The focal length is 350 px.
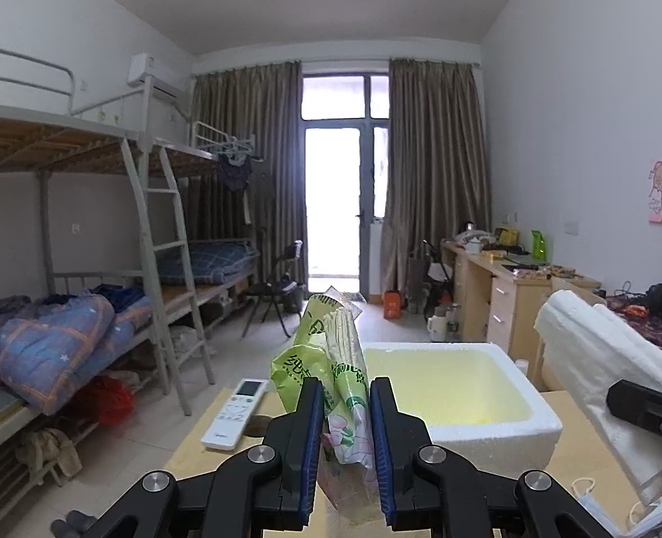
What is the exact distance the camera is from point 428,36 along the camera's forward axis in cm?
321.2

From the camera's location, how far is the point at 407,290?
3.416 meters

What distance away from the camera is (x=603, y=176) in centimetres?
141.8

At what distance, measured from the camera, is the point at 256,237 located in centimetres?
364.6

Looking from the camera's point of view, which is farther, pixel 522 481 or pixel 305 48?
pixel 305 48

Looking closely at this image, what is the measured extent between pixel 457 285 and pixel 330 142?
2110mm

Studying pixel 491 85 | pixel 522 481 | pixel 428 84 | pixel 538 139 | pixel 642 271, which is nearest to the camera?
pixel 522 481

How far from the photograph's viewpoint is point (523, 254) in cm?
237.2

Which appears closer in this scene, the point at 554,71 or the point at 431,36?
the point at 554,71

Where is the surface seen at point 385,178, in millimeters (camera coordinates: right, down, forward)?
(585, -982, 3639)

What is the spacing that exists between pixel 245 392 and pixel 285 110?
3593 mm

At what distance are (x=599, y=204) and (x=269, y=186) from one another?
300.3 centimetres

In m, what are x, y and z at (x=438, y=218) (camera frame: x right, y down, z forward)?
(1.121, -0.539, 3.494)

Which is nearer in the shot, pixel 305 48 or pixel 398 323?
pixel 398 323

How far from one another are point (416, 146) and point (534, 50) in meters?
1.644

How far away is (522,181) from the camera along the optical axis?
255.6cm

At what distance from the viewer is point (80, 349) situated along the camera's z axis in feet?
3.351

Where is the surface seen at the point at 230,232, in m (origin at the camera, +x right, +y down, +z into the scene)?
(-1.126, -0.423, 3.778)

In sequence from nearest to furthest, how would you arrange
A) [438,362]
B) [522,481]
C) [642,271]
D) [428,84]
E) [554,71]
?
[522,481], [438,362], [642,271], [554,71], [428,84]

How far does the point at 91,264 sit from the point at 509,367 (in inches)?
116.40

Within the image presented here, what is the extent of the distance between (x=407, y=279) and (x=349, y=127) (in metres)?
1.797

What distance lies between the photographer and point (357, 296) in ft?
12.670

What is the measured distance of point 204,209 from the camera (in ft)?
12.429
